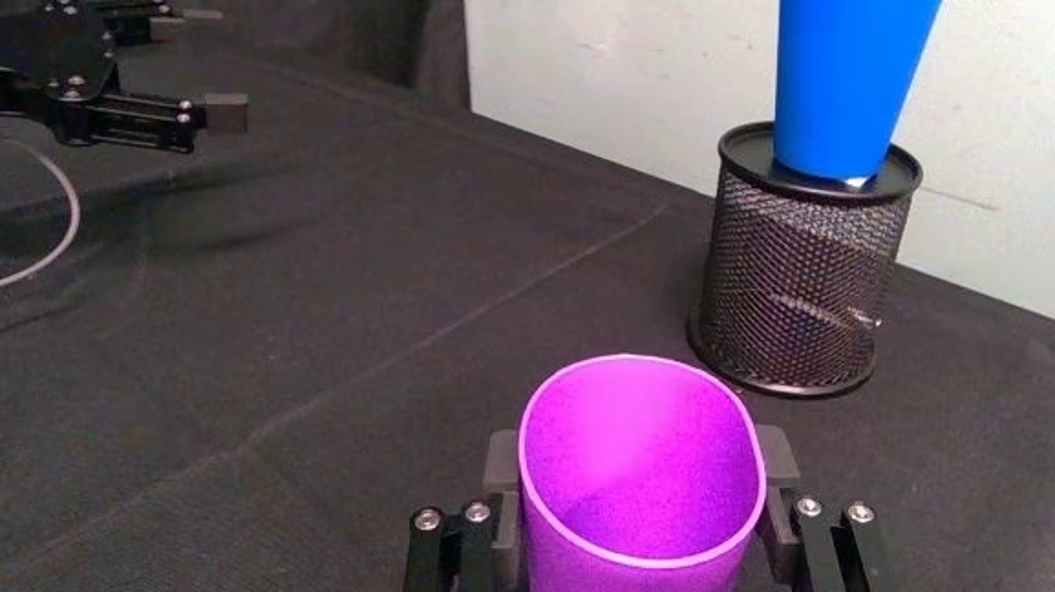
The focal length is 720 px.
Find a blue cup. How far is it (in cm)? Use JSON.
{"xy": [851, 64], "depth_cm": 26.2}
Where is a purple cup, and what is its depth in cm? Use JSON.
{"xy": [640, 486], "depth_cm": 17.6}
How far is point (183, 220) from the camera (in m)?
0.432
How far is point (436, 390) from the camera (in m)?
0.305
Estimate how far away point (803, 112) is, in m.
0.281
